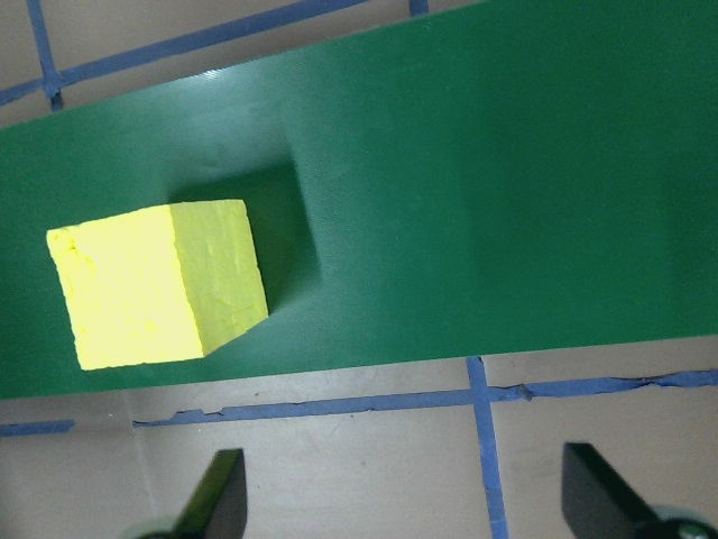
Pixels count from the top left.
Is the yellow foam block seen at (160, 281)'s width under 200 mm? Yes.
At what distance from the camera does the yellow foam block seen at (160, 281) appear? Reply in plain English. The scene depth at the yellow foam block seen at (160, 281) is 200 mm.
